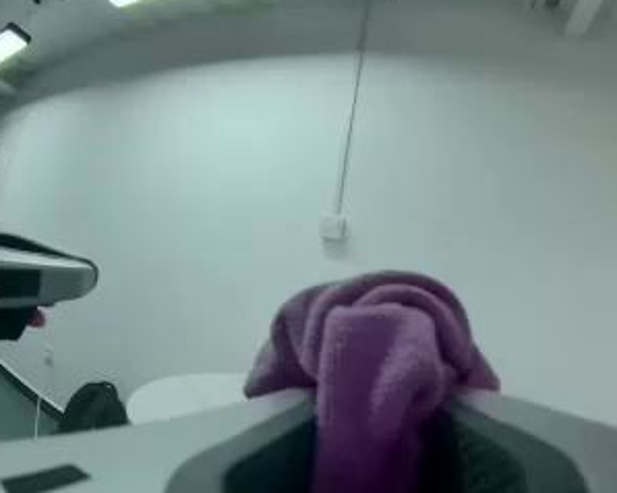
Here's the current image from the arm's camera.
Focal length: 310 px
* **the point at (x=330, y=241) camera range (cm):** 121.5
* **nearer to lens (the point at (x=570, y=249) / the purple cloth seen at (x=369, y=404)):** purple cloth seen at (x=369, y=404)
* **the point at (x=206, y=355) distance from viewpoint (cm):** 133.9
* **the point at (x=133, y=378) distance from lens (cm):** 146.6
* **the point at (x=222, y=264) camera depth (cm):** 136.7
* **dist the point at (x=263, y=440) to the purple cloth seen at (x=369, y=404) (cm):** 3.0
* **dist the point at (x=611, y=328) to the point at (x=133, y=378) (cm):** 210.4
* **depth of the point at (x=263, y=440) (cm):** 7.1
